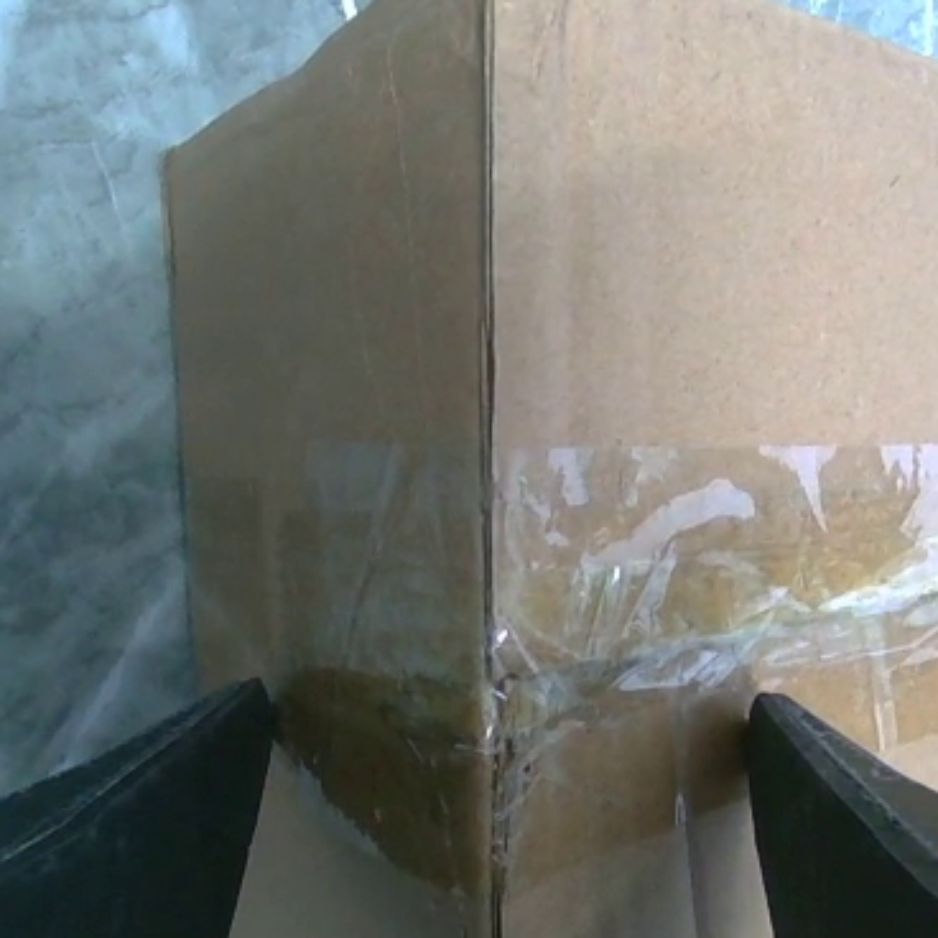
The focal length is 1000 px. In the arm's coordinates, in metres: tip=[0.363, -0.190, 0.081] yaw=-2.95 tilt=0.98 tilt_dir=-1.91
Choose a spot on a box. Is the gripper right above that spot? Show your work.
Box: pixel (666, 350)
Where the gripper would land: (502, 711)
Offset right in the image ≈ 0.002 m
Offset up in the image ≈ 0.049 m
Image right, in the arm's axes = (cos(yaw), sin(yaw)) = (cos(-2.95), sin(-2.95)) = (-0.982, -0.190)
Image up, in the arm's axes = (-sin(yaw), cos(yaw)) = (0.190, -0.982)
Move = offset right × image right + offset up × image up = 0.002 × (-0.982, -0.190) + 0.049 × (0.190, -0.982) = (0.007, -0.048) m
New position = tip + move = (0.363, -0.190) + (0.007, -0.048) = (0.370, -0.238) m
Distance to move = √(0.007² + (-0.048)²) = 0.049 m
Lined up (within 0.02 m)? 0.049 ≥ 0.02, so no
